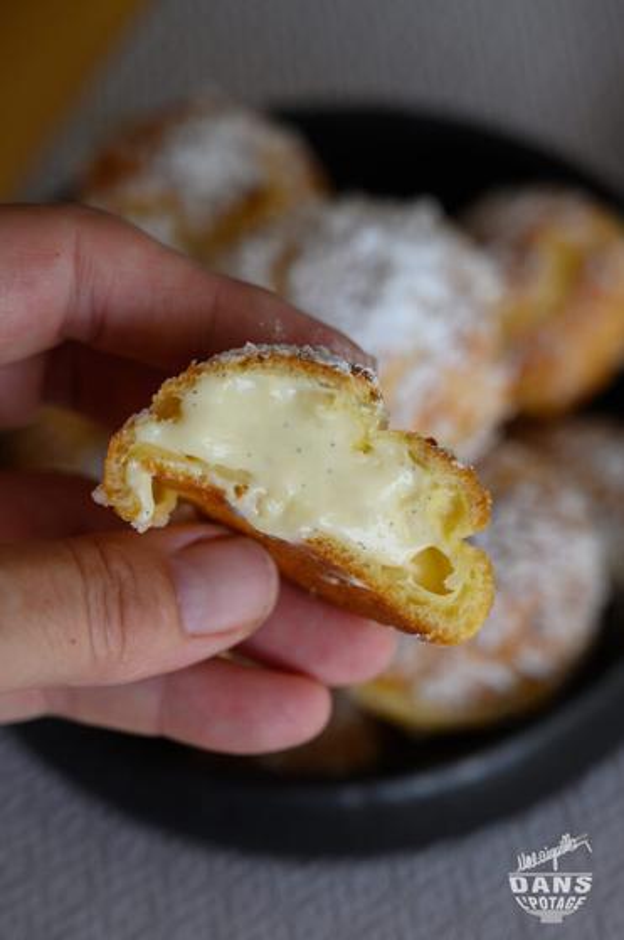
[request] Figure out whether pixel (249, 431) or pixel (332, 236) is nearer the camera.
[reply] Pixel (249, 431)
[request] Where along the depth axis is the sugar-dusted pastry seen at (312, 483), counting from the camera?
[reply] 9.2 inches
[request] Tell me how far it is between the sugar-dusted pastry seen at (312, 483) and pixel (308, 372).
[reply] 0.6 inches
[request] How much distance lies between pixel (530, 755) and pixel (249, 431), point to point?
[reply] 3.9 inches
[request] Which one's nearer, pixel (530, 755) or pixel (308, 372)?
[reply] Pixel (308, 372)
